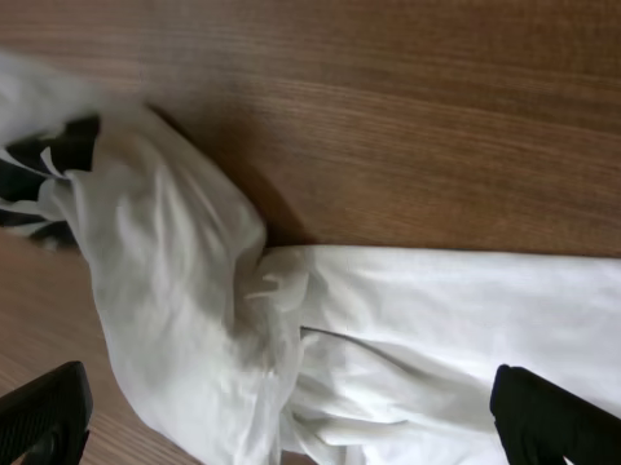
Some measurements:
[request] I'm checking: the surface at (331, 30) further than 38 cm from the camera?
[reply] No.
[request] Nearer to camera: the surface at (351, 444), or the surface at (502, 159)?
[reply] The surface at (502, 159).
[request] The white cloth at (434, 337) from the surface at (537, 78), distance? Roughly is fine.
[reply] 15 cm.
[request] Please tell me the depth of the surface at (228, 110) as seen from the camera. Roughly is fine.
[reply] 28 cm.
